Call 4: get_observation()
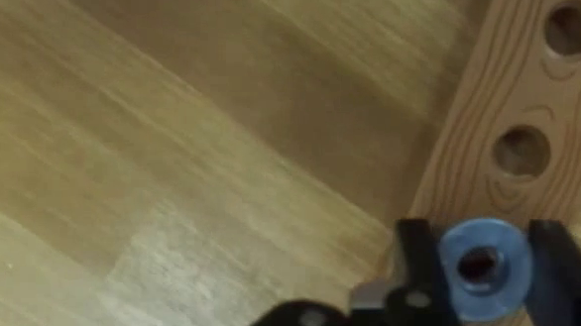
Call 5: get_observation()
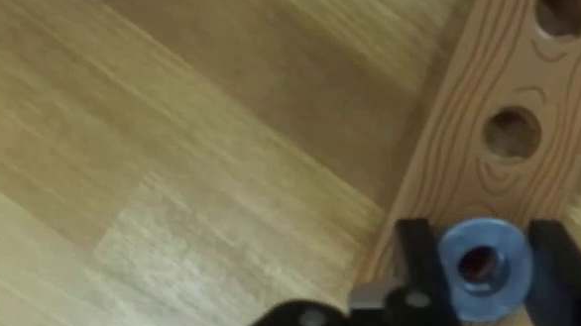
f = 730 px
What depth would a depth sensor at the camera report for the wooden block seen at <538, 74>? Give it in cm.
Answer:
16.8 cm
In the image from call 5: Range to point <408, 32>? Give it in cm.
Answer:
17.3 cm
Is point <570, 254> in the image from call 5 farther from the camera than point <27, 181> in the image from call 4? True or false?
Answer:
false
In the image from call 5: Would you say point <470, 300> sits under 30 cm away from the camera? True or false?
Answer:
true
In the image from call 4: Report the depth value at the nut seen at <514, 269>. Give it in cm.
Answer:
16.6 cm
